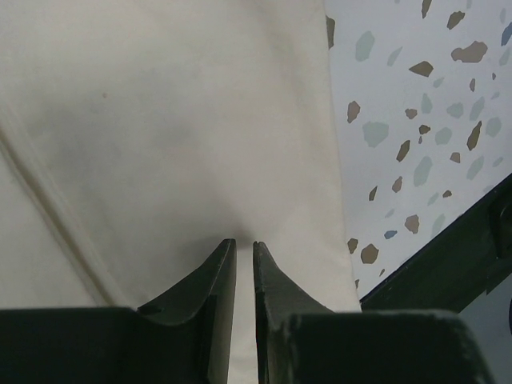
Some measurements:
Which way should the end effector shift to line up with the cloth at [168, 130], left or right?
Left
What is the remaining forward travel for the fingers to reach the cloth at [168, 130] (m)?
Around 0.024 m
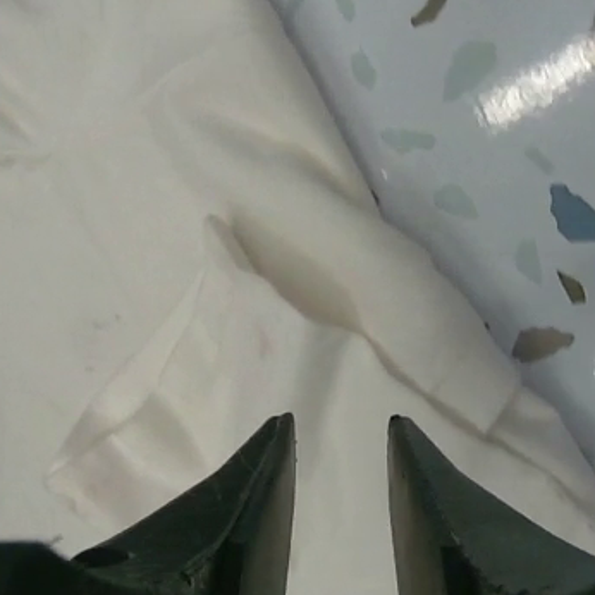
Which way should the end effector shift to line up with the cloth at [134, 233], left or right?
Left
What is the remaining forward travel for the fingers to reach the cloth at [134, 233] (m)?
Around 0.136 m
